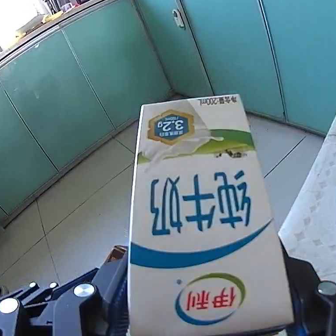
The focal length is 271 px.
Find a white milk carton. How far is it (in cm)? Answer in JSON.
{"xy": [203, 226], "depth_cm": 9.0}
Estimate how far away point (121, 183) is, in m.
1.140
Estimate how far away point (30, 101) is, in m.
1.103
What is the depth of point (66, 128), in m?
1.280
